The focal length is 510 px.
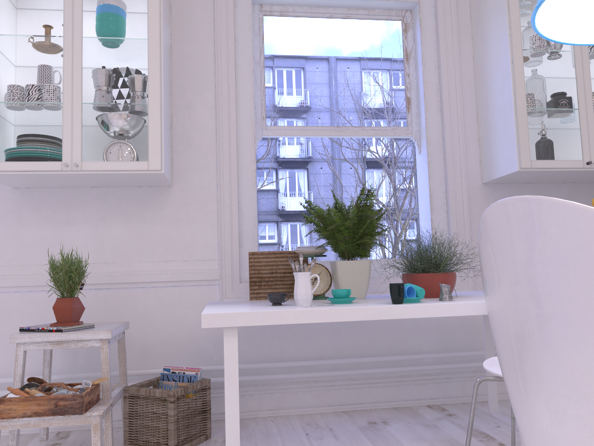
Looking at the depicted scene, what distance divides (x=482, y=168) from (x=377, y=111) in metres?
0.71

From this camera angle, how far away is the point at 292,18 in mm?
3150

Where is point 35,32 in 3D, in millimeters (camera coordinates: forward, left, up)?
(2400, 1219, 886)

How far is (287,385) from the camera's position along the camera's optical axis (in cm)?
279

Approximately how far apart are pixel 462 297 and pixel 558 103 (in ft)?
4.19

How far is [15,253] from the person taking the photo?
2669mm

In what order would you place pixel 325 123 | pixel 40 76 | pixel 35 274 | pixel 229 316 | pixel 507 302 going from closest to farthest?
pixel 507 302 < pixel 229 316 < pixel 40 76 < pixel 35 274 < pixel 325 123

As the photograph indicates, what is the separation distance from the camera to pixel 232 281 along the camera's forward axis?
2802mm

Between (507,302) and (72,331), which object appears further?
(72,331)

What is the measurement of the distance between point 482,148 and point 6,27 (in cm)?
257

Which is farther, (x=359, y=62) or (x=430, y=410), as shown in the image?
(x=359, y=62)

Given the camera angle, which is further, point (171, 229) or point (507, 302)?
point (171, 229)

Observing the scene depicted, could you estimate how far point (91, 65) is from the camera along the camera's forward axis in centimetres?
242

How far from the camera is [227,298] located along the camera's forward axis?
279cm

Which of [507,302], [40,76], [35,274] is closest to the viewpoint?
[507,302]

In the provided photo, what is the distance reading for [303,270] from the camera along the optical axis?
6.65 feet

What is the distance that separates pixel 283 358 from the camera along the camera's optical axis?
9.20 feet

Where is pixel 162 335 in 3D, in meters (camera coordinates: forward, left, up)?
(2.73, 0.71, -0.60)

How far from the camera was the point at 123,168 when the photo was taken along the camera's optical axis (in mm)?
2396

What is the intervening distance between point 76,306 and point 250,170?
118 cm

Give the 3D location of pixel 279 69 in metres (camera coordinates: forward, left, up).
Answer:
(3.11, 0.10, 0.92)

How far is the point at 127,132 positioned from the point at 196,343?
1.15 m

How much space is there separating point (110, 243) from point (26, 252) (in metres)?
0.42
